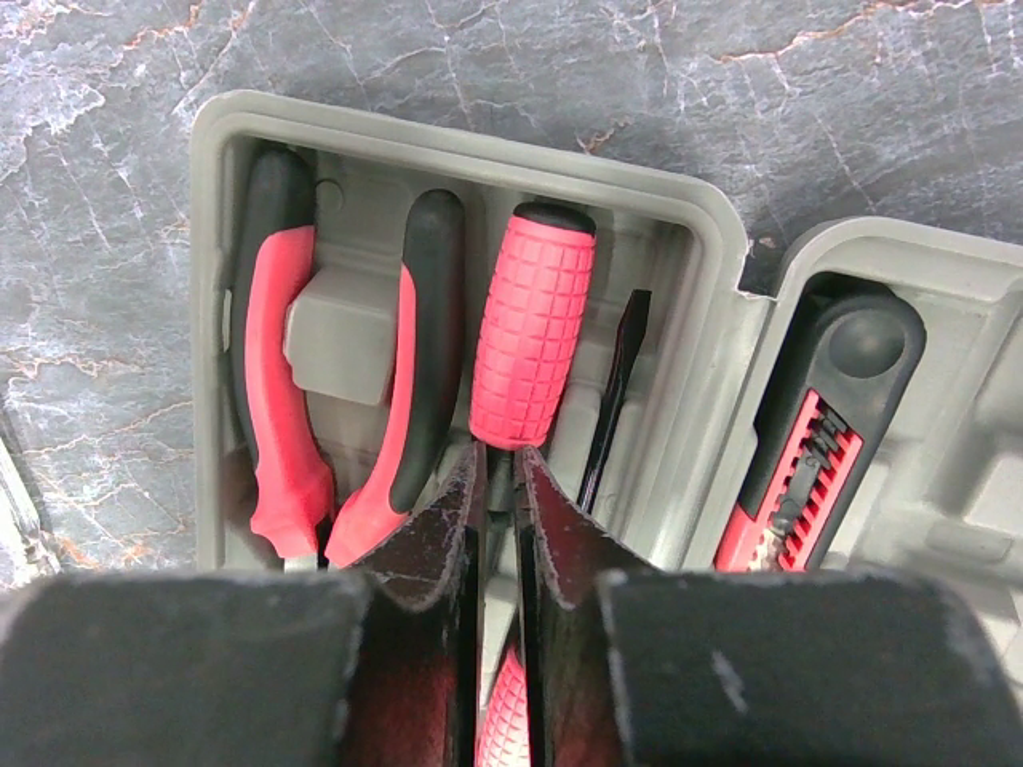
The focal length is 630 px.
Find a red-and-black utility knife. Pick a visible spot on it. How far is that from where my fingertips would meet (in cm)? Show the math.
Where the fingertips would meet: pixel (499, 460), depth ≈ 14.9 cm
Red-and-black utility knife: pixel (851, 355), depth ≈ 12.9 cm
Forward = object depth − fingertip depth = 12.9 − 14.9 = -2.0 cm
Right of the fingertips ≈ 7.3 cm
Down from the fingertips ≈ -2.4 cm
Total distance = √(forward² + right² + down²) = √((-2.0)² + 7.3² + (-2.4)²) = 7.9 cm
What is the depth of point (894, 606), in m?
0.034
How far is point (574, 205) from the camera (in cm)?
14.2
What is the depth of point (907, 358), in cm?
12.8
